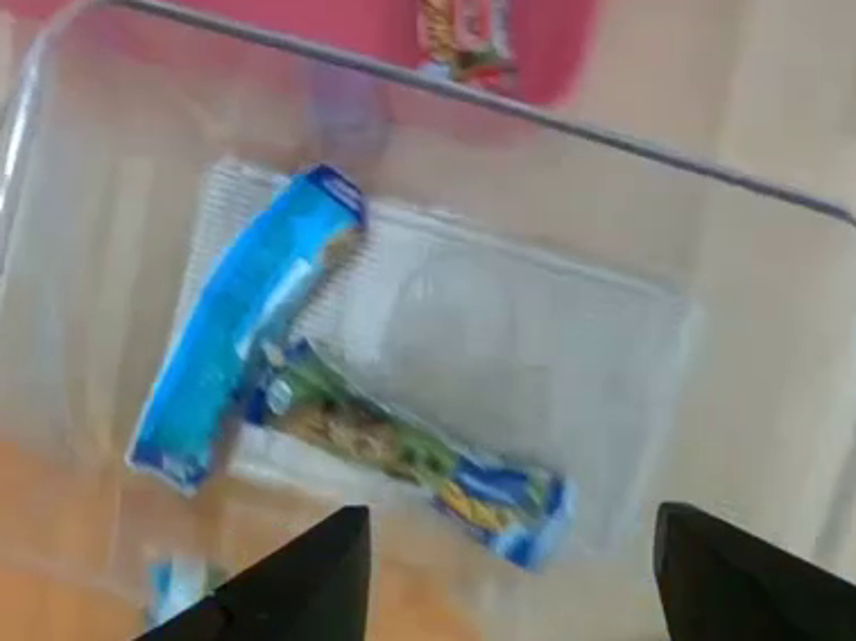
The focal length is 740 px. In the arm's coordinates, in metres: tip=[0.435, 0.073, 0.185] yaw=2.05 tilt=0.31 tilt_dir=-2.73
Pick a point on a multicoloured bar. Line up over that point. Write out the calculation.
Multicoloured bar: at (406, 447)
Going straight down, the gripper lands at: (442, 440)
Error right in the image ≈ -0.014 m
Error up in the image ≈ -0.003 m
Image right, in the arm's axes = (cos(yaw), sin(yaw)) = (cos(2.05), sin(2.05)) = (-0.461, 0.887)
Image up, in the arm's axes = (-sin(yaw), cos(yaw)) = (-0.887, -0.461)
Move = error right · image right + error up · image up = -0.014 · (-0.461, 0.887) + (-0.003) · (-0.887, -0.461) = (0.009, -0.011) m
New position = tip + move = (0.435, 0.073) + (0.009, -0.011) = (0.444, 0.062) m
Distance to move = √(0.009² + (-0.011)²) = 0.014 m
Already lined up (within 0.02 m)? 0.014 < 0.02, so yes
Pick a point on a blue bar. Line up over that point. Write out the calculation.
Blue bar: at (243, 334)
Going straight down, the gripper lands at: (442, 440)
Error right in the image ≈ -0.073 m
Error up in the image ≈ 0.040 m
Image right, in the arm's axes = (cos(yaw), sin(yaw)) = (cos(2.05), sin(2.05)) = (-0.461, 0.887)
Image up, in the arm's axes = (-sin(yaw), cos(yaw)) = (-0.887, -0.461)
Move = error right · image right + error up · image up = -0.073 · (-0.461, 0.887) + 0.040 · (-0.887, -0.461) = (-0.002, -0.083) m
New position = tip + move = (0.435, 0.073) + (-0.002, -0.083) = (0.433, -0.010) m
Distance to move = √((-0.002)² + (-0.083)²) = 0.083 m
Already lined up (within 0.02 m)? 0.083 ≥ 0.02, so no
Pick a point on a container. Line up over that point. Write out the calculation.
Container: at (780, 202)
Going straight down, the gripper lands at: (442, 440)
Error right in the image ≈ 0.139 m
Error up in the image ≈ 0.094 m
Image right, in the arm's axes = (cos(yaw), sin(yaw)) = (cos(2.05), sin(2.05)) = (-0.461, 0.887)
Image up, in the arm's axes = (-sin(yaw), cos(yaw)) = (-0.887, -0.461)
Move = error right · image right + error up · image up = 0.139 · (-0.461, 0.887) + 0.094 · (-0.887, -0.461) = (-0.147, 0.080) m
New position = tip + move = (0.435, 0.073) + (-0.147, 0.080) = (0.288, 0.153) m
Distance to move = √((-0.147)² + 0.080²) = 0.167 m
Already lined up (within 0.02 m)? 0.167 ≥ 0.02, so no
